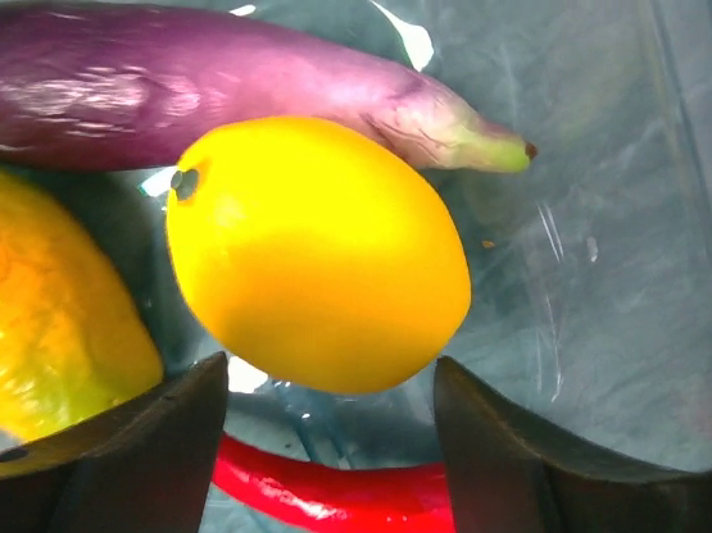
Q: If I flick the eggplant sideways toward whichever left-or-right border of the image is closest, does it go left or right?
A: left
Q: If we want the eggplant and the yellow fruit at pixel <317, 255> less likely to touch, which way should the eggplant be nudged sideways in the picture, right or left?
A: left
